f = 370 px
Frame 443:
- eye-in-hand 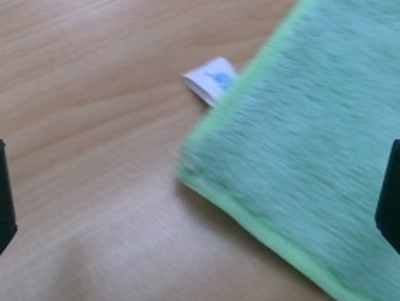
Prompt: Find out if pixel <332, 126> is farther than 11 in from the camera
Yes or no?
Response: no

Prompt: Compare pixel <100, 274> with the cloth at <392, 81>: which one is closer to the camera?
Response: pixel <100, 274>

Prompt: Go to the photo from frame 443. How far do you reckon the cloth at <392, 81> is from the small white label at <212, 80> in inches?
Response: around 3.0 in

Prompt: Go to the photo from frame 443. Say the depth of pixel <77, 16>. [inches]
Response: around 6.7 in

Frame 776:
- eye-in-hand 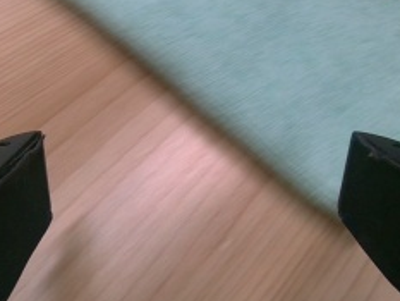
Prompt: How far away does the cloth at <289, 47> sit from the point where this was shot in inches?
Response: around 6.7 in

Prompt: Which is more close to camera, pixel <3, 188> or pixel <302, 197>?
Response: pixel <3, 188>

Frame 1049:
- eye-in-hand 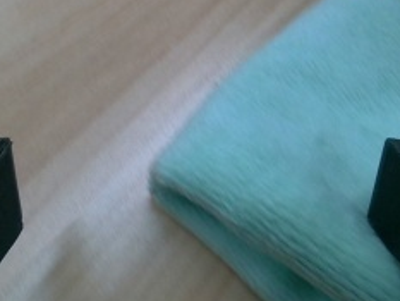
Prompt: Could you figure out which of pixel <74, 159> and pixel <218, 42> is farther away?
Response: pixel <218, 42>

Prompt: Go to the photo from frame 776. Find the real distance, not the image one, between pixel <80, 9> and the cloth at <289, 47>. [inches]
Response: around 3.7 in

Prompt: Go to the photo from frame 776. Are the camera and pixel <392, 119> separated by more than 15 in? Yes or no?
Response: no

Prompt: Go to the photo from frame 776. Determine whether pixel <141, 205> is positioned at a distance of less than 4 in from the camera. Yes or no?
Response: no

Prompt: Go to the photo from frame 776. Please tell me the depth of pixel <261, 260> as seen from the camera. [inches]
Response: around 4.8 in

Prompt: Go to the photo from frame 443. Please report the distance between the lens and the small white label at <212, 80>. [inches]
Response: around 6.3 in

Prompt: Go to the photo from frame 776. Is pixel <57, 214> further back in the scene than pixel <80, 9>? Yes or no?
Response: no

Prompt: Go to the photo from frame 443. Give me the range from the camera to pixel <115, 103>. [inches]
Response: around 5.9 in

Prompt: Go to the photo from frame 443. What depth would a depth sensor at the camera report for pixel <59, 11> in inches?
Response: around 6.7 in

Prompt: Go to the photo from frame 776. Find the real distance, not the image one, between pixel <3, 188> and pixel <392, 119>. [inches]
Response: around 5.8 in

